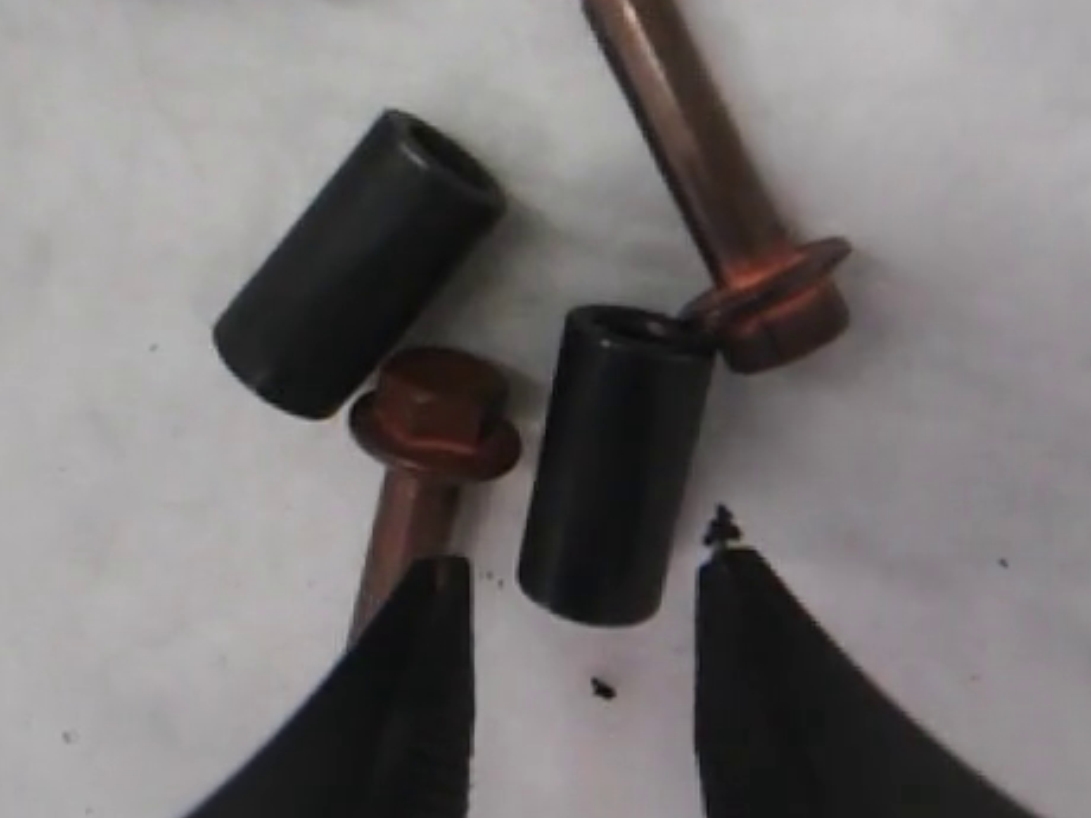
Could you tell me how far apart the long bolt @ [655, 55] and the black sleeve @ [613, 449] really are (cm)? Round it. 4 cm
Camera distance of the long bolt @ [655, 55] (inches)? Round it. 5 in
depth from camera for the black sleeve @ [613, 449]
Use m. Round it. 0.13 m
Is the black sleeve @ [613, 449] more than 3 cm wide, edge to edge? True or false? false
